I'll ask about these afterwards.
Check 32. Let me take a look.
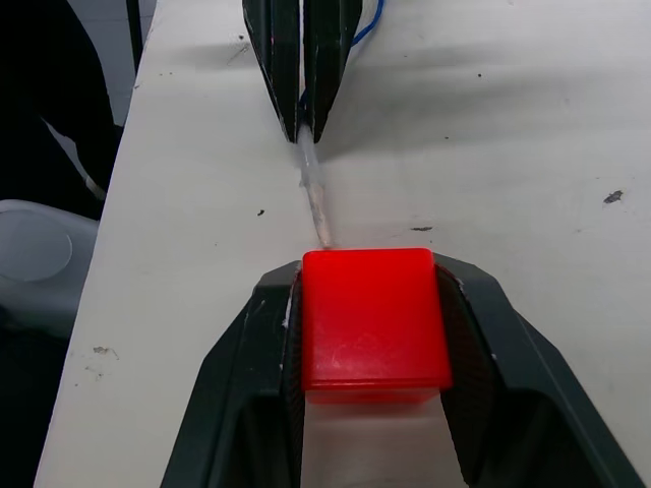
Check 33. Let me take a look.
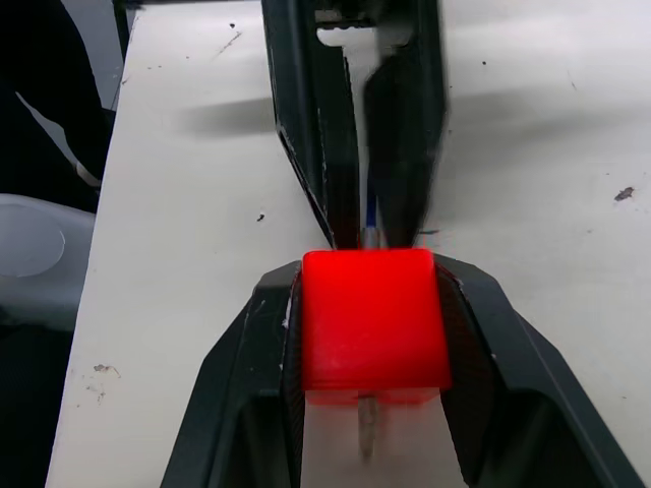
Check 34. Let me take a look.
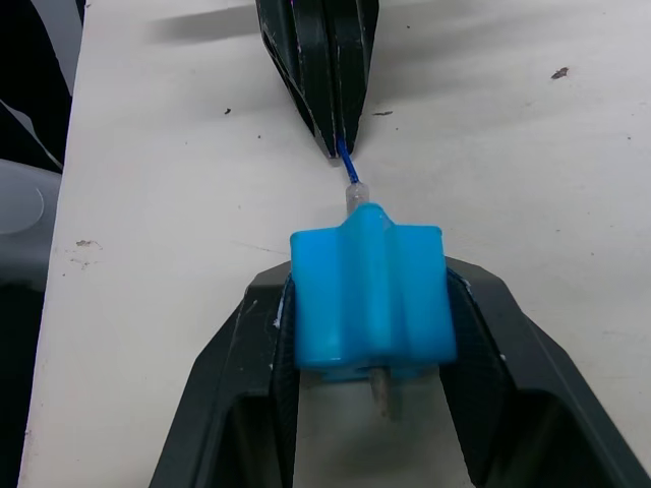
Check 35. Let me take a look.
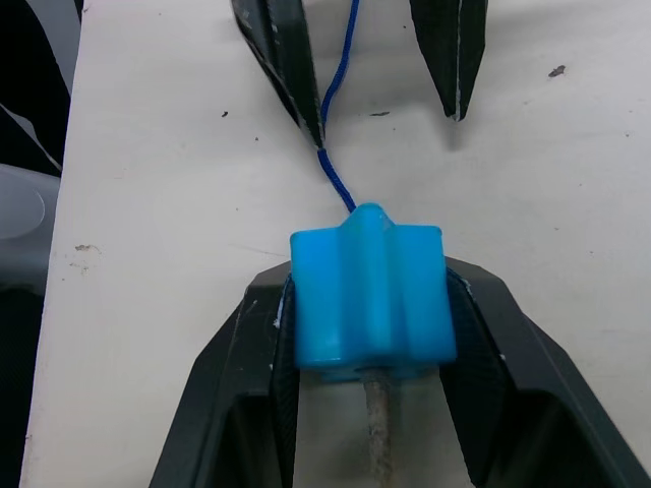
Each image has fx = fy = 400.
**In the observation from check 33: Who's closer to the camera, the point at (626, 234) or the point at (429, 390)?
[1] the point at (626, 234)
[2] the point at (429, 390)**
2

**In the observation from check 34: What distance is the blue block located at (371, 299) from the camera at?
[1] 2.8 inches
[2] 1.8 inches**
1

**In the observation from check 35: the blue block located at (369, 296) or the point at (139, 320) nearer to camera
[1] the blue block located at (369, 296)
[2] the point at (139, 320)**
1

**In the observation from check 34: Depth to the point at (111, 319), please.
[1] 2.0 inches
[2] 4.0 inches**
2

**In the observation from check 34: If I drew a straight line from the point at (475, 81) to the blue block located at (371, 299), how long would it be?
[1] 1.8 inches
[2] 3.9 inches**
2

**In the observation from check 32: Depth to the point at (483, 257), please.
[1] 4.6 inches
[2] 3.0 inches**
1

